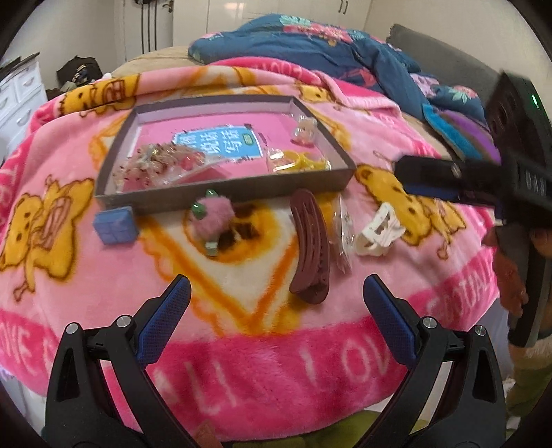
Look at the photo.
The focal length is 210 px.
What is the distance between pixel <385, 138> and pixel <375, 361>, measured point to point (cm)?
about 41.6 cm
What depth does the camera see pixel <276, 337> at (cm)?
about 14.9 cm
Please compute the straight-line distance between pixel <225, 380> and pixel <233, 321>. Answer in cm.
about 5.1 cm
what's the real distance pixel <298, 97> to pixel <394, 254>
Answer in cm.
about 41.2 cm
Depth of pixel <385, 138> from the viewer (cm)?
about 38.9 cm
Is it the case that pixel <298, 97> is closer to the camera than pixel <375, 361>? Reply YES or NO.
NO
What is the depth value of pixel <233, 321> (cm)?
about 15.0 cm
